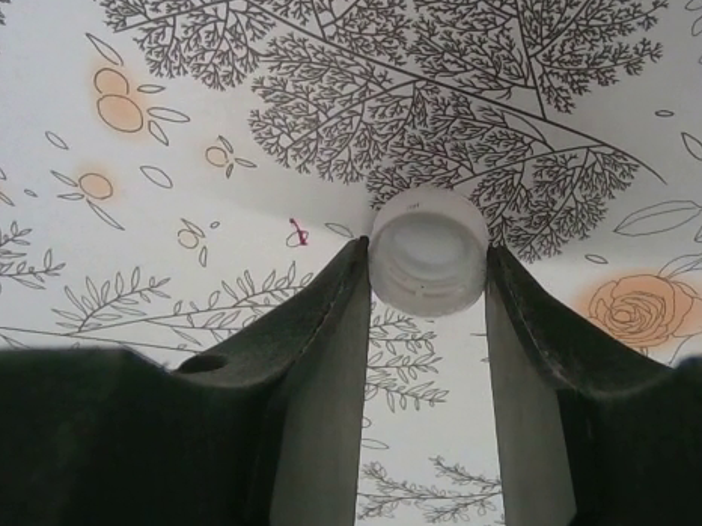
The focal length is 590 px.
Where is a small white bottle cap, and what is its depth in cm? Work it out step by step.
Location: (428, 235)
Opposite edges: (422, 315), (435, 187)
Size in pixels = sqrt((435 - 422)^2 + (315 - 187)^2) = 129 px
Actual size: about 3.2 cm
Distance = focal length * actual size / size in pixels = 590 * 3.2 / 129 = 14.6 cm
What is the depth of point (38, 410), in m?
0.03
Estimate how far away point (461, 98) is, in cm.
13.4
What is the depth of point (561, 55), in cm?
12.7
